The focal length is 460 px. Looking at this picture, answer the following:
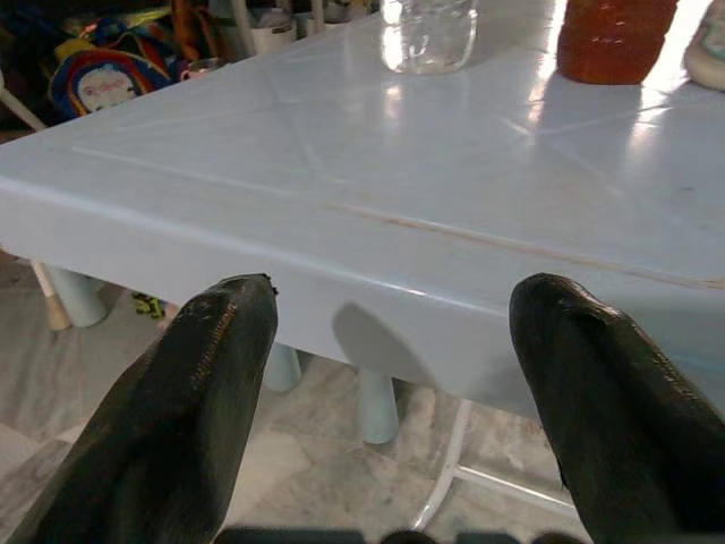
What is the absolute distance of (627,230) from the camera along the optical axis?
0.512 ft

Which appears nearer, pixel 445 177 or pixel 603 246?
pixel 603 246

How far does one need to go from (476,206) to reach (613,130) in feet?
0.371

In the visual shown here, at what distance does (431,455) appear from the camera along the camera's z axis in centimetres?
90.0

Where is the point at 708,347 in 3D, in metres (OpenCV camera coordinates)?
(0.086, 0.019, 0.115)

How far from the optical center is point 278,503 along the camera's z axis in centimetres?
84.0

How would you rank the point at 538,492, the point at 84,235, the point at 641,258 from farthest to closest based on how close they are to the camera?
the point at 538,492 → the point at 84,235 → the point at 641,258

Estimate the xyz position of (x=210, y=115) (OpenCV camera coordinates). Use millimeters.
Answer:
(-91, -91, 273)

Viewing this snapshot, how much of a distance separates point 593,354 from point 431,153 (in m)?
0.158

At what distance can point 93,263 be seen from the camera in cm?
19.7

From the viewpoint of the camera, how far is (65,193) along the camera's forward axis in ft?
0.619

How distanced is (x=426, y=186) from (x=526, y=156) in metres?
0.054

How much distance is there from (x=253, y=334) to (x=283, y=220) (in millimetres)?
87

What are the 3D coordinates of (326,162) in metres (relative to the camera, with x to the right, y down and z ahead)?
(-0.017, -0.048, 0.209)

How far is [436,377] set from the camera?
5.81 inches

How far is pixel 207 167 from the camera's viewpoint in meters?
0.208

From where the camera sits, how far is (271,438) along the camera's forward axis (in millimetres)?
940

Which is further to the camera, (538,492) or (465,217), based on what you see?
(538,492)

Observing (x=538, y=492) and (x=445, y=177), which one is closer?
(x=445, y=177)

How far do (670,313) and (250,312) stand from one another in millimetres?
111

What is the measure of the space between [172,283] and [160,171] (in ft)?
0.191

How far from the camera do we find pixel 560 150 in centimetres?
21.4

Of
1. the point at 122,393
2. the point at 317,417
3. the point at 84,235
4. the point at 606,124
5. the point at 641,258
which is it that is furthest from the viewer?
the point at 317,417
